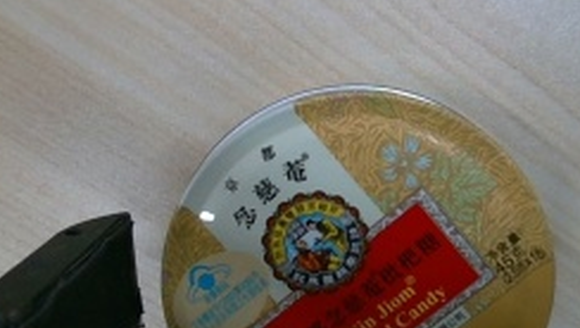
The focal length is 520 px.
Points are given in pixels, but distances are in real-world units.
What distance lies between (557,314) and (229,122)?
86 millimetres

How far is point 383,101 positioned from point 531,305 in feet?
0.148

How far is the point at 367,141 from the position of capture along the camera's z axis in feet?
0.282

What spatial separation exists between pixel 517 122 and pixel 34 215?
10.7 centimetres

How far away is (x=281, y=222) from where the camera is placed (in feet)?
0.291

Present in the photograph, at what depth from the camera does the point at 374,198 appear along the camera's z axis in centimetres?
8.7

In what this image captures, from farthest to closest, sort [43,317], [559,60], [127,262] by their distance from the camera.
[559,60], [127,262], [43,317]

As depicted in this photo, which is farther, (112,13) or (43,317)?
(112,13)

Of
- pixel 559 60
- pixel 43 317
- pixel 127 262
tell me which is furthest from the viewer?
pixel 559 60

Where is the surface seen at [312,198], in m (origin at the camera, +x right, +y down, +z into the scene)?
(0.004, 0.006, 0.088)

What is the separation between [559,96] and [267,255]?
7.0cm

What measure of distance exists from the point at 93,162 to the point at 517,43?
93 millimetres

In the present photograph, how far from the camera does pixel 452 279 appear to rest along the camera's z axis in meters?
0.089

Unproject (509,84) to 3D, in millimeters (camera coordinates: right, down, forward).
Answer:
(46, -17, 107)

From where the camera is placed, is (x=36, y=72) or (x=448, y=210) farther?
(x=36, y=72)

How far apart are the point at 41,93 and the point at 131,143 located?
0.070ft

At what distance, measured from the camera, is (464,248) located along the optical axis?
0.289ft

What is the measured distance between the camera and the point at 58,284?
68 millimetres

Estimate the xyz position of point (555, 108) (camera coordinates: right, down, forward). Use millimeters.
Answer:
(56, -12, 107)

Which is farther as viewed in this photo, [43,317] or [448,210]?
[448,210]

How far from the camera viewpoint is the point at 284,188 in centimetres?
8.8

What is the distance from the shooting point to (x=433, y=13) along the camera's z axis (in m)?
0.106

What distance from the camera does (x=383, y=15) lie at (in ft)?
0.350
